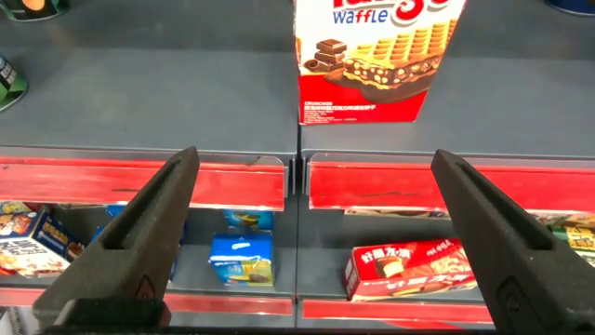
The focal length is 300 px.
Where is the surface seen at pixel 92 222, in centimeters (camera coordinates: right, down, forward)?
(-41.7, 11.6, 62.0)

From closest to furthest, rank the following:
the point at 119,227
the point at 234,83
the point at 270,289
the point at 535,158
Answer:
the point at 119,227
the point at 535,158
the point at 234,83
the point at 270,289

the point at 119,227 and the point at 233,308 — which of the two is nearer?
the point at 119,227

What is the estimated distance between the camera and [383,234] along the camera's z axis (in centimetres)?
62.3

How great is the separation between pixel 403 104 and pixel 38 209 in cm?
57.4

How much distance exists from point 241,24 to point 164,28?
87 millimetres

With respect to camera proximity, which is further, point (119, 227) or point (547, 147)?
point (547, 147)

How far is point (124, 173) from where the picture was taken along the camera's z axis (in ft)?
0.770

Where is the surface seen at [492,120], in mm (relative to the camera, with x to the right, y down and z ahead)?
(162, -38, 249)

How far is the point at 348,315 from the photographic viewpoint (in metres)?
0.559

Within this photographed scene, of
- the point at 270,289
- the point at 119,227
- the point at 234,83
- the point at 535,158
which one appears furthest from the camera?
the point at 270,289

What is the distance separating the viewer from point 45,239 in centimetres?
48.5

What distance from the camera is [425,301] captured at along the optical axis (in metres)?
0.545

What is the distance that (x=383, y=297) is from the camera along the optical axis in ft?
1.732

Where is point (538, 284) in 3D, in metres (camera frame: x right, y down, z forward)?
(0.056, 0.027, 0.069)

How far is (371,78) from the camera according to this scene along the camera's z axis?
212 millimetres

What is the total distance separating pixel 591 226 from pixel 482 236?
1.860 feet

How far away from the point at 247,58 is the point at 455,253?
43.1 centimetres

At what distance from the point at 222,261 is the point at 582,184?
43.7 centimetres

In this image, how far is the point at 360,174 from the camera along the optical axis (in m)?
0.227

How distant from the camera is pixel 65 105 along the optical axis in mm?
266

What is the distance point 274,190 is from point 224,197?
41 millimetres

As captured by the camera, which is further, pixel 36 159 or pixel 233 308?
pixel 233 308
